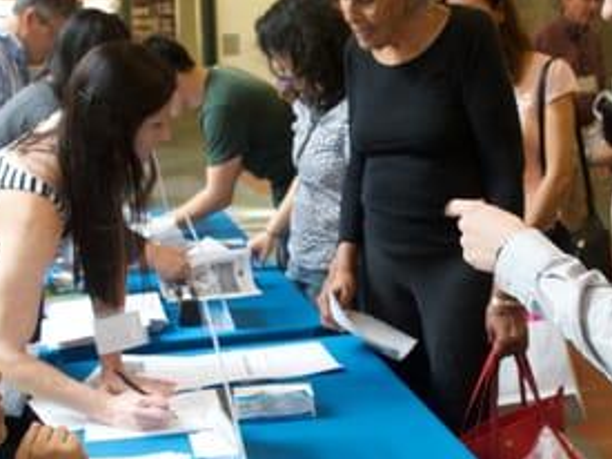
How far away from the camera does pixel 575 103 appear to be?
9.73ft

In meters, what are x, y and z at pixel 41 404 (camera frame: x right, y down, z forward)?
(-0.45, 0.30, 1.88)

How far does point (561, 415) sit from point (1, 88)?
8.73 feet

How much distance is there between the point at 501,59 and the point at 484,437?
80 cm

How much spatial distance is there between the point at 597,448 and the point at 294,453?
6.30ft

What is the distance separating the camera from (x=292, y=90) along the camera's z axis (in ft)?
9.85

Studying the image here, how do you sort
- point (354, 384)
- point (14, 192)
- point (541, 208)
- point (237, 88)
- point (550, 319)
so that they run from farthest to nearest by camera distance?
point (237, 88) → point (541, 208) → point (354, 384) → point (14, 192) → point (550, 319)

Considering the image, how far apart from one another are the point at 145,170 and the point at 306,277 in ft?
2.96

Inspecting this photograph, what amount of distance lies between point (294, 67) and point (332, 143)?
0.25 meters

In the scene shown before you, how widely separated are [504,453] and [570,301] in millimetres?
804

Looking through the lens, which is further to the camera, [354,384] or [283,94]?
[283,94]

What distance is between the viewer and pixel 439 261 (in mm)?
2216

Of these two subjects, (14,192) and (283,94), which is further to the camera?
(283,94)

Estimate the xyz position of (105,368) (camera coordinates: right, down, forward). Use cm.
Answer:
(-38, 26, 207)

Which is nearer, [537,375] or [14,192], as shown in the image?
[14,192]

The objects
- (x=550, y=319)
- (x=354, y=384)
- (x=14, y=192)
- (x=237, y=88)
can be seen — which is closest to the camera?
(x=550, y=319)

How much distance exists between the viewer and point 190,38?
6877 millimetres

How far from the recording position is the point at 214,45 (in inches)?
269

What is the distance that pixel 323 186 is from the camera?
2.74m

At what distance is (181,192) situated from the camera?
5919mm

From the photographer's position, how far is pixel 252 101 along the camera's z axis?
136 inches

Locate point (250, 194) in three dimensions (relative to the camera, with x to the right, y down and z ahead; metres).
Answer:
(-0.29, -0.18, 5.68)

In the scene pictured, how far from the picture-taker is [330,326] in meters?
2.46
